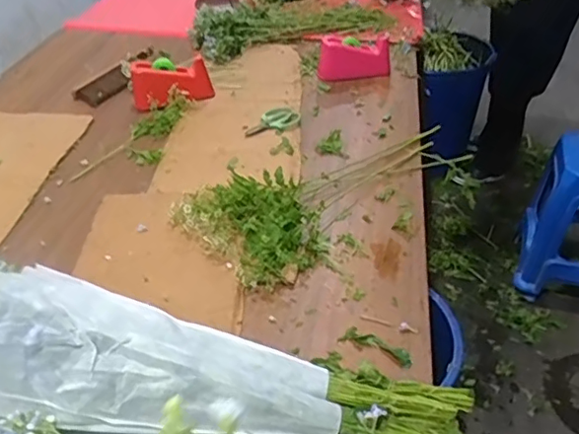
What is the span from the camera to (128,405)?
648 mm

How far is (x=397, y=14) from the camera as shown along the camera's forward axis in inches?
74.97

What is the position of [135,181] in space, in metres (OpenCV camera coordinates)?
(-0.337, -0.077, 1.261)

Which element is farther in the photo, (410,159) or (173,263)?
(410,159)

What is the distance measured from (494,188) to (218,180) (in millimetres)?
1534

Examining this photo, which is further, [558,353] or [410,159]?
[558,353]

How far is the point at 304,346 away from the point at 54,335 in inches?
14.44

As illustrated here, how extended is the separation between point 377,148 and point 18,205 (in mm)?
783

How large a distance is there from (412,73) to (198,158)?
65.9 centimetres

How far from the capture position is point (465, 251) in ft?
6.940

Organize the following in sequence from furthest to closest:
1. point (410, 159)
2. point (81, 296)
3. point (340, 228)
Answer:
point (410, 159)
point (340, 228)
point (81, 296)

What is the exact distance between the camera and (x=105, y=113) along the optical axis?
4.868 ft

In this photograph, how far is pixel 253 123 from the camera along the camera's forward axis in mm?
1399

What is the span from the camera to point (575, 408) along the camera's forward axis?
155.9 cm

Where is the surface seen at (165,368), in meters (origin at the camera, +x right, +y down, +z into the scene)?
(-0.142, 0.174, 0.654)

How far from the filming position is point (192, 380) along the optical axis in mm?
653

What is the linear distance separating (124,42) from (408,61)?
844 millimetres

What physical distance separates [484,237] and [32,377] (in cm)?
188.7

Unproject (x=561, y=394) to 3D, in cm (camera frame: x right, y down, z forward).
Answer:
(77.2, 50.2, 160.6)

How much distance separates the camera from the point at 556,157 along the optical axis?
5.794 ft

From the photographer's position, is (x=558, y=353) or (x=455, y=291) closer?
(x=558, y=353)

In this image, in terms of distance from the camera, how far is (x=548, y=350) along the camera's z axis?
1.739 metres

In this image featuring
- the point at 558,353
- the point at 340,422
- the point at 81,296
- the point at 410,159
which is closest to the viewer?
the point at 340,422
